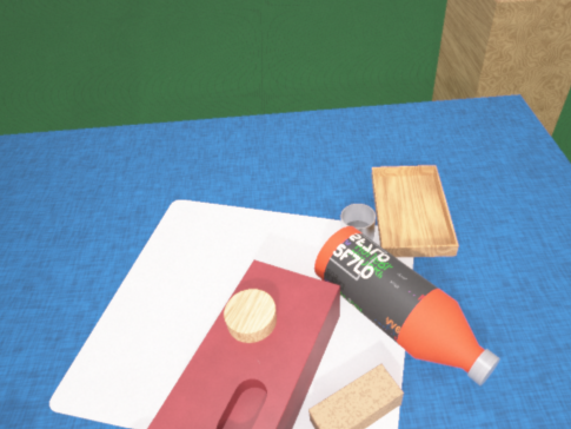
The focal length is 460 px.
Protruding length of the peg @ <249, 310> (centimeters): 1.7
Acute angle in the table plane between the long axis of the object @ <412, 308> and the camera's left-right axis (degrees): 50
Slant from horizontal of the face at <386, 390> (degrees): 0
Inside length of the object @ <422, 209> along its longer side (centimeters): 13.9
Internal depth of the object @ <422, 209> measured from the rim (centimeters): 1.6
